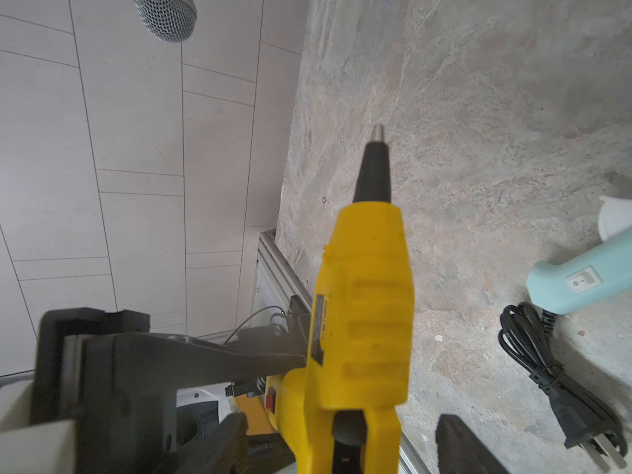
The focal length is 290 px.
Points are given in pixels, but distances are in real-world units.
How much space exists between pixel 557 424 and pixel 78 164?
2.301 feet

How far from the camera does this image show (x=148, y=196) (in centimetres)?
59.0

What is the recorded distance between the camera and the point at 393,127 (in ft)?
1.101

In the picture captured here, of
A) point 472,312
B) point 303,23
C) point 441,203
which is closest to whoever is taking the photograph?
point 472,312

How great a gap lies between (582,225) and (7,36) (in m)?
0.679

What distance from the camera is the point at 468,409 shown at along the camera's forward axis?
25.6 centimetres

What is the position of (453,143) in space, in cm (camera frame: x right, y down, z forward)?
(12.9, -8.1, 26.8)

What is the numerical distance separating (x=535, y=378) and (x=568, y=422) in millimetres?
28

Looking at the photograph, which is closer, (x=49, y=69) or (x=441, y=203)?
(x=441, y=203)

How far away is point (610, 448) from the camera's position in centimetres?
15.7

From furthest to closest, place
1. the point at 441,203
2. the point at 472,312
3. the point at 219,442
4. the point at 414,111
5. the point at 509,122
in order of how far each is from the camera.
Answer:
1. the point at 414,111
2. the point at 441,203
3. the point at 472,312
4. the point at 509,122
5. the point at 219,442

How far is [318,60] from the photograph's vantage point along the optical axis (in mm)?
477

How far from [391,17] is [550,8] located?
0.175 m

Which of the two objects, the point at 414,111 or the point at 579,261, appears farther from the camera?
the point at 414,111

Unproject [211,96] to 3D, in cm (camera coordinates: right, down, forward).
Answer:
(-18.6, -23.5, 56.6)

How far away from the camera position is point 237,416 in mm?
88

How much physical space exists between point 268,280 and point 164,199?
0.854 feet

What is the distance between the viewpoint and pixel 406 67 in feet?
1.041

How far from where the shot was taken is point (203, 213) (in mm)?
646

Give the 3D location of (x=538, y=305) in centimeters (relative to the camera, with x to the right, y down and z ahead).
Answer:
(15.5, 4.4, 18.7)

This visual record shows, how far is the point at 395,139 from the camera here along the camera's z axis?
0.334 m

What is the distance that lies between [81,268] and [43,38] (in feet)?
1.141

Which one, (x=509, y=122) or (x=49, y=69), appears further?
(x=49, y=69)
